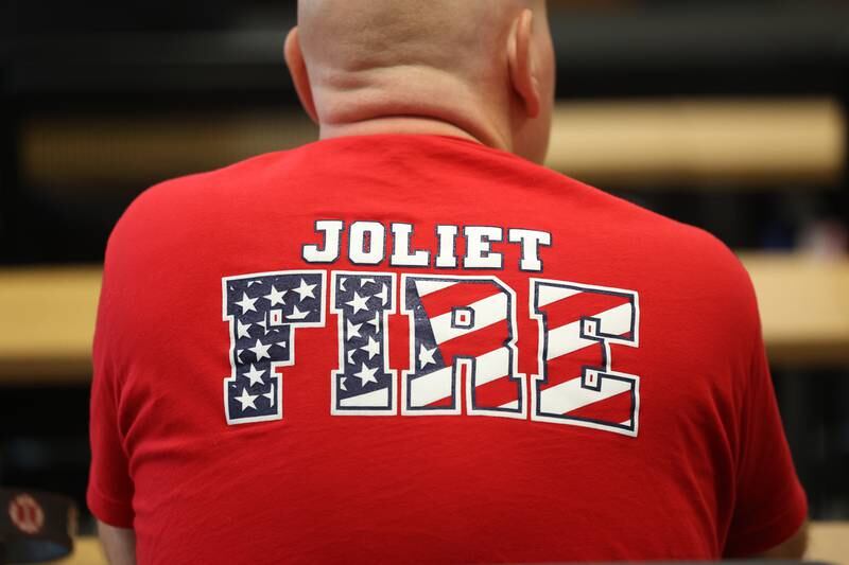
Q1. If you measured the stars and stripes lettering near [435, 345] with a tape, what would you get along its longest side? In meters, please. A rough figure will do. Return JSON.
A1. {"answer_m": 0.3}

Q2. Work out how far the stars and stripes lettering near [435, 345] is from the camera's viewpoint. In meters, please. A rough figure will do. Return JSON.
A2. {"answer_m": 1.2}

